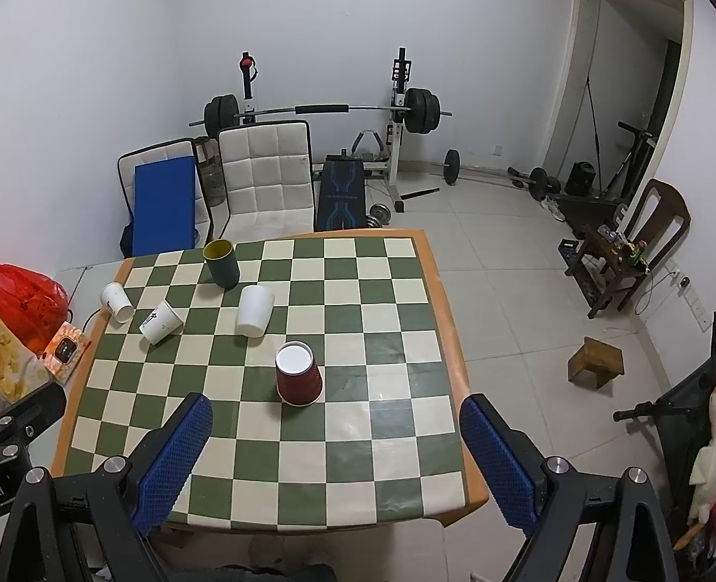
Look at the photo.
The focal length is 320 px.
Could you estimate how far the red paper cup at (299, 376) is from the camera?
19.9 inches.
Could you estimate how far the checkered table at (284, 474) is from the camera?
18.6 inches.
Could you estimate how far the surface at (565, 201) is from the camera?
99.6 inches.
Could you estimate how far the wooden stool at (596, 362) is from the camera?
48.9 inches.
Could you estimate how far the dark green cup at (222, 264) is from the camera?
28.1 inches.
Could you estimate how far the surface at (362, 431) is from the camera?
21.1 inches.
